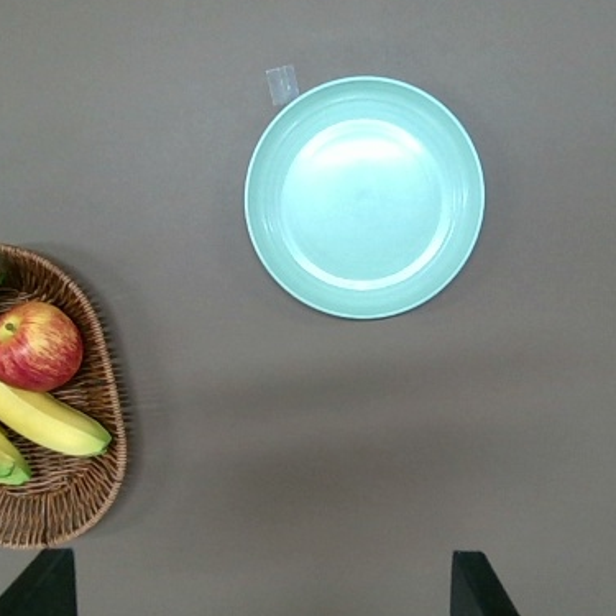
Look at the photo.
Prompt: Determine the vertical component, in the gripper camera image, of the plate at 363,178's offset from the gripper's pointing line. Use a full sentence.
Response: The up/down offset of the plate at 363,178 from the tool axis, in the gripper frame, is 153 mm up.

Prompt: To grab the plate at 363,178, do I steer left or right? Use a full sentence.
Response: In this image, the plate at 363,178 sits on the gripper's right.

Prompt: How far ahead of the fingertips is the plate at 363,178, measured along the gripper's pointing direction? Use a full sentence.
Response: Along the tool axis, the plate at 363,178 sits beyond the tool tip by 395 mm.

